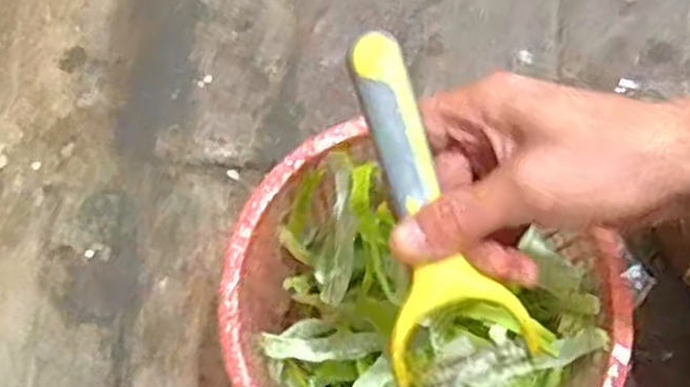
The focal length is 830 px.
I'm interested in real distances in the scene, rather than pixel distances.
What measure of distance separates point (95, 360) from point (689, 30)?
1.768 feet

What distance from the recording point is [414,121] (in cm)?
33.3

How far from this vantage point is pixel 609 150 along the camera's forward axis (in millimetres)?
296

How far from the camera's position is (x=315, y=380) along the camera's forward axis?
0.526 meters

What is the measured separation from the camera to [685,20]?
2.248 ft

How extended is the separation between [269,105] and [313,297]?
22.7 cm

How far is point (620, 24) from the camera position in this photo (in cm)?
68.9

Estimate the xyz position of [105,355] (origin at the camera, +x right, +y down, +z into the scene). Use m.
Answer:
(-0.180, 0.122, 0.624)

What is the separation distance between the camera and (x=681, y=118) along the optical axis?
0.971 ft

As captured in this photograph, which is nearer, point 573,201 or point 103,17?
point 573,201

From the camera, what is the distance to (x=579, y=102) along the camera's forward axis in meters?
0.308

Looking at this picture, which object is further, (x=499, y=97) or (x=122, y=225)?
(x=122, y=225)

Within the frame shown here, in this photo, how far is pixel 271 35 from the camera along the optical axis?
2.266ft

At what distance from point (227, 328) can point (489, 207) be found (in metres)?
0.193

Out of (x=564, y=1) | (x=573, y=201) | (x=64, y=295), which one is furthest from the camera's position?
(x=564, y=1)

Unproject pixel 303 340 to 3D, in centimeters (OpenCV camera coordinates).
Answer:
(-2.5, 8.8, 49.8)

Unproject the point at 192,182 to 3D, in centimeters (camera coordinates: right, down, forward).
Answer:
(-12.1, -0.9, 65.7)

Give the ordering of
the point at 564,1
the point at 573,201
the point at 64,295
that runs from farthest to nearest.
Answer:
the point at 564,1 > the point at 64,295 > the point at 573,201

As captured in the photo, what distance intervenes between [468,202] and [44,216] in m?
0.431

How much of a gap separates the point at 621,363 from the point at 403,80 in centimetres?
21.1

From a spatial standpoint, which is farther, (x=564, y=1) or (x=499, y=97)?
(x=564, y=1)

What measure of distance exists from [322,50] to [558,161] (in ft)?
1.350

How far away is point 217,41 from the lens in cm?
69.3
